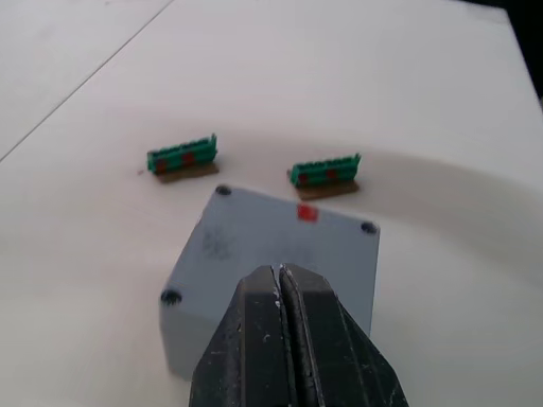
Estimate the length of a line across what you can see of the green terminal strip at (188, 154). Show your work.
Physical size ≈ 4.3 cm
Edge pixels: (148, 166), (215, 147)
Apparent size = √((215 − 148)² + (166 − 147)²) = 70 px
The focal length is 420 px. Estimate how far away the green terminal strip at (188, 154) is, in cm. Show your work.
Depth = focal length × physical size ÷ apparent size = 420 × 4.3 ÷ 70 = 25.8 cm
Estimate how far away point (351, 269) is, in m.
0.149
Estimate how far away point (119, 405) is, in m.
0.157
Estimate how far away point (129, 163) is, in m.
0.260
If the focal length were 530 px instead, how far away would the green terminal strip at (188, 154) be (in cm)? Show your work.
Depth = focal length × physical size ÷ apparent size = 530 × 4.3 ÷ 70 = 32.6 cm
